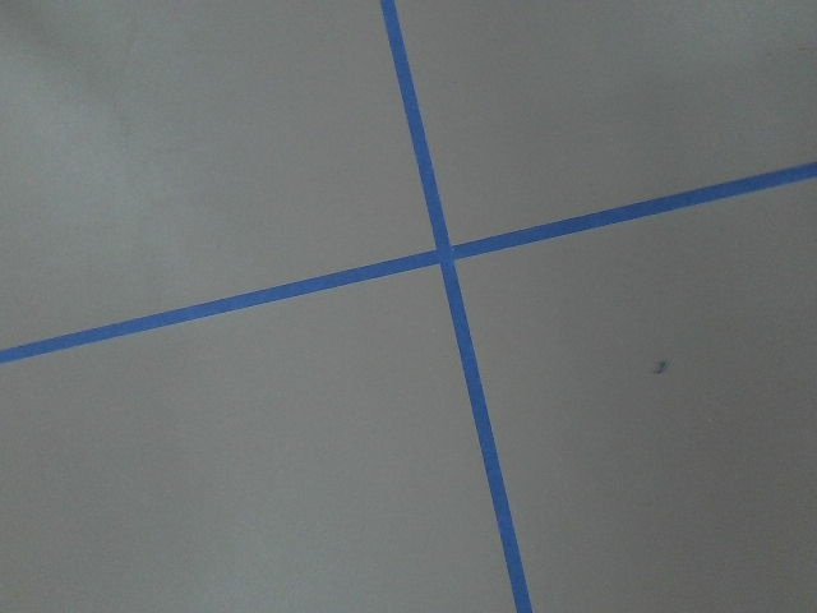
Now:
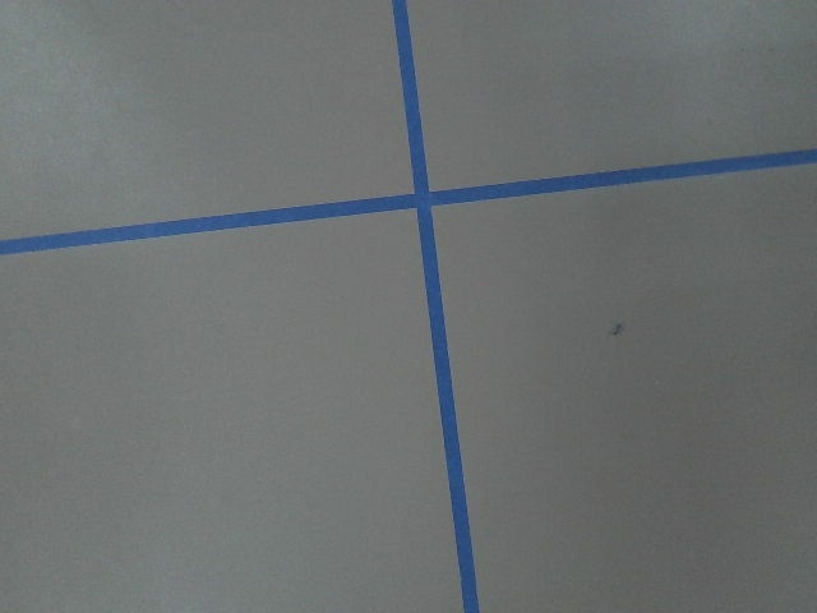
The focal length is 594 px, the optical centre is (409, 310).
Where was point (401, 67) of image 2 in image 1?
[411, 124]
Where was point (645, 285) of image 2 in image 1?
[686, 318]
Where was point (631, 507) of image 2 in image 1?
[693, 551]
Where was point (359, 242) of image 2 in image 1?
[387, 303]
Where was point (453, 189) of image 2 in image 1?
[475, 240]
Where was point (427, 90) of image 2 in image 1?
[439, 143]
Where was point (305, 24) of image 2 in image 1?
[315, 95]
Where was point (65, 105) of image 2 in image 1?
[106, 203]
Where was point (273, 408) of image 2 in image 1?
[321, 472]
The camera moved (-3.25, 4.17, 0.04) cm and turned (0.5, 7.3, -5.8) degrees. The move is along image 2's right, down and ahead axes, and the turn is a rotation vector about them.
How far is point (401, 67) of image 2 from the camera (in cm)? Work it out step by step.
Same point in image 1: (411, 124)
Lens distortion: small
Without the rotation = (411, 124) rotated by (-0.5, -7.3, 5.8) degrees = (354, 126)
Disparity in y = 126 - 67 = 59 px
Pixels from centre = 126 - 310 = -184 px
Depth = (focal length * move down - pixels from centre * move ahead) / disparity = (594 * 4.17 - (-184) * 0.04) / 59 = (2476.98 - (-7.36)) / 59 = 2484.34 / 59 = 42.1 cm
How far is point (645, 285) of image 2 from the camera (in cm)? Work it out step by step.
Same point in image 1: (686, 318)
Lens distortion: small
Without the rotation = (686, 318) rotated by (-0.5, -7.3, 5.8) degrees = (596, 346)
Disparity in y = 346 - 285 = 61 px
Pixels from centre = 346 - 310 = 36 px
Depth = (focal length * move down - pixels from centre * move ahead) / disparity = (594 * 4.17 - 36 * 0.04) / 61 = (2476.98 - 1.44) / 61 = 2475.54 / 61 = 40.6 cm
